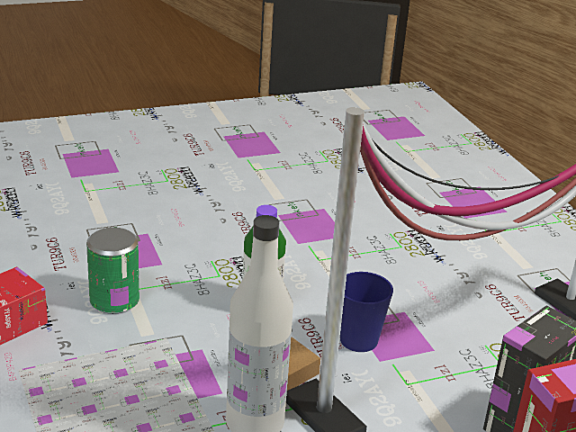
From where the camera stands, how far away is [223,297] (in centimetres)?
149.4

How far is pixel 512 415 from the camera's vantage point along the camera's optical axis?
1229mm

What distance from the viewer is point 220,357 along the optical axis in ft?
4.495

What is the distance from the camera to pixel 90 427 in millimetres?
1236

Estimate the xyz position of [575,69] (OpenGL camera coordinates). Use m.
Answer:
(0.991, 0.504, -3.358)

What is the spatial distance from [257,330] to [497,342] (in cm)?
45.6

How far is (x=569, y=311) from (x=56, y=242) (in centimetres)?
82.6

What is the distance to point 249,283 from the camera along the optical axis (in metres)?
1.139

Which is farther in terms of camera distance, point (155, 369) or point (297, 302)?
point (297, 302)

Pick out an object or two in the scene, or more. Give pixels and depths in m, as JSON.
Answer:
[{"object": "can", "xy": [112, 270], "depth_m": 1.398}]

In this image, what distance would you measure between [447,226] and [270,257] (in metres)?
0.670

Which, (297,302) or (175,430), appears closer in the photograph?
(175,430)

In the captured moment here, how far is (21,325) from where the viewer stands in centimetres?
137.7

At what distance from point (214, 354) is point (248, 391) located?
0.191 meters

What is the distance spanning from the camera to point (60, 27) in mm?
4985

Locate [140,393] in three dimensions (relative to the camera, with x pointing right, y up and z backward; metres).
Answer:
(-0.196, -0.236, -1.295)

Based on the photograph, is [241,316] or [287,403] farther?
[287,403]

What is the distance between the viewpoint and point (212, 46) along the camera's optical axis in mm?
4886
